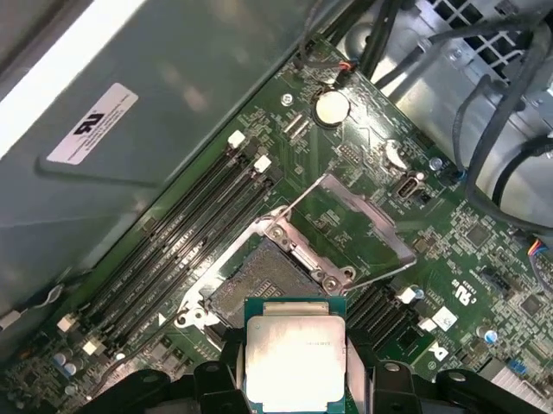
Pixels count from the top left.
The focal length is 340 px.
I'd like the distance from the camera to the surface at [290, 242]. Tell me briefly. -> Approximately 8.3 inches.
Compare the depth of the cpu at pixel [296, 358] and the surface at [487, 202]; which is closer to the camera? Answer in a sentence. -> The cpu at pixel [296, 358] is the nearer one.
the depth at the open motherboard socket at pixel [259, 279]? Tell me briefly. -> 8.4 inches.
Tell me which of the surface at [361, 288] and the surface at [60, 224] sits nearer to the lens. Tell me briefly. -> The surface at [60, 224].
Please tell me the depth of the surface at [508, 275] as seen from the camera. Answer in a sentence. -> I'd say 8.6 inches.
